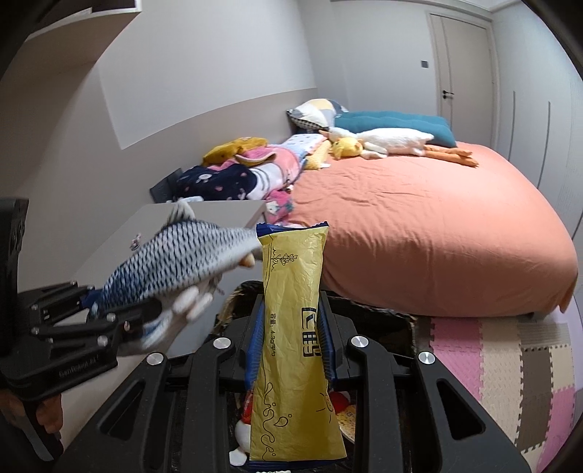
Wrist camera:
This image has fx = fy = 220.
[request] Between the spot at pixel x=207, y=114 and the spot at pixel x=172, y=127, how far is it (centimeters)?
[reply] Going straight from the spot at pixel x=172, y=127 to the spot at pixel x=207, y=114 covers 22.9 cm.
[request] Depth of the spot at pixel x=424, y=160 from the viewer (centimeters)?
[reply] The depth at the spot at pixel x=424, y=160 is 118.2 cm.
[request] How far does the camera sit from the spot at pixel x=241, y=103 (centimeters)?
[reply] The depth at the spot at pixel x=241, y=103 is 107.4 cm.
